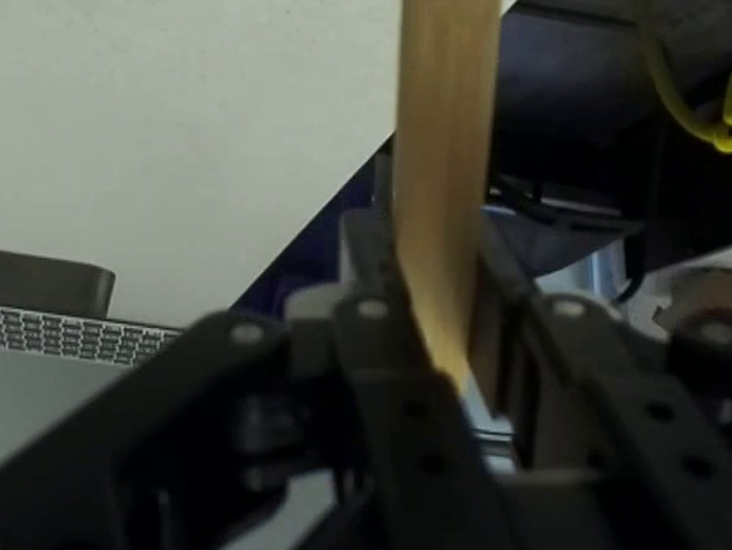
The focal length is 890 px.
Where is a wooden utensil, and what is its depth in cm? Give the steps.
Position in the image: (457, 6)
Opposite edges: (400, 49), (497, 54)
Span in the image = √((497 - 400)² + (54 - 49)²) = 97 px
Real span ≈ 1.4 cm
Distance from the camera = focal length · real span / span in the image = 890 · 1.4 / 97 = 12.8 cm
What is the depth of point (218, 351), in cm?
11.5
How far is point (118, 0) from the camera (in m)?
0.433
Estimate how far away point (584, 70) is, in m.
1.866
